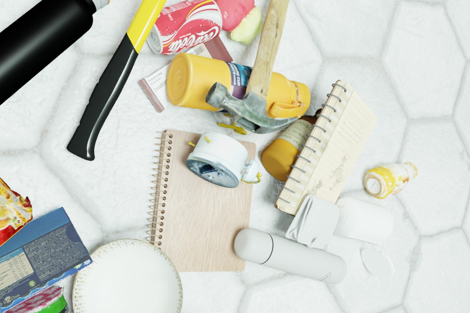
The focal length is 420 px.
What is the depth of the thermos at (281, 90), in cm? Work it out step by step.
Edges: (166, 75), (309, 104)
Actual span parallel to the image plane ≈ 22.6 cm
Span in the image = √((309 - 166)² + (104 - 75)²) = 146 px
Depth = focal length × actual span / span in the image = 420 × 22.6 / 146 = 65.0 cm
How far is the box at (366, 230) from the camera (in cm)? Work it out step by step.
Edges: (370, 202), (371, 274)
Actual span parallel to the image plane ≈ 13.2 cm
Span in the image = √((371 - 370)² + (274 - 202)²) = 72 px
Depth = focal length × actual span / span in the image = 420 × 13.2 / 72 = 77.0 cm
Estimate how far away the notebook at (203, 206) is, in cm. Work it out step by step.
Edges: (197, 133), (197, 271)
Actual span parallel to the image plane ≈ 21.6 cm
Span in the image = 271 - 133 = 138 px
Depth = focal length × actual span / span in the image = 420 × 21.6 / 138 = 65.7 cm
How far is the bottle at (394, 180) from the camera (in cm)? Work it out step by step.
Edges: (365, 189), (417, 168)
Actual span parallel to the image plane ≈ 10.9 cm
Span in the image = √((417 - 365)² + (189 - 168)²) = 56 px
Depth = focal length × actual span / span in the image = 420 × 10.9 / 56 = 81.8 cm
